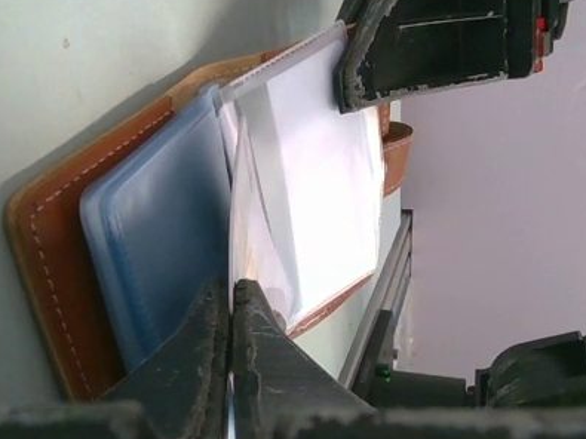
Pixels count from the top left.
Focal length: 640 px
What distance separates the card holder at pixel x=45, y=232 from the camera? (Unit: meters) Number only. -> 0.103
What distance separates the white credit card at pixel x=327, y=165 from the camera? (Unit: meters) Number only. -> 0.202
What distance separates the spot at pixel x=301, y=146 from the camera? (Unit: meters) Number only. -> 0.187
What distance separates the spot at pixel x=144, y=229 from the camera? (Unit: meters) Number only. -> 0.119
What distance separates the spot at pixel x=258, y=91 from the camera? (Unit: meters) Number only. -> 0.164
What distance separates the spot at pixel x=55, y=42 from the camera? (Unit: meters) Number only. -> 0.111
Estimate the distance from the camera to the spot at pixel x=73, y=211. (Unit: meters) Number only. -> 0.109
